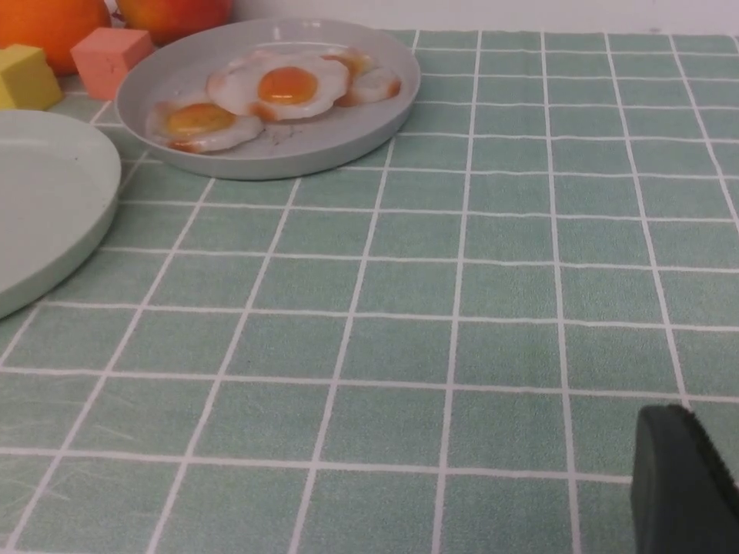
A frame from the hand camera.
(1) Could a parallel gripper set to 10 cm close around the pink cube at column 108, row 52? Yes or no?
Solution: Yes.
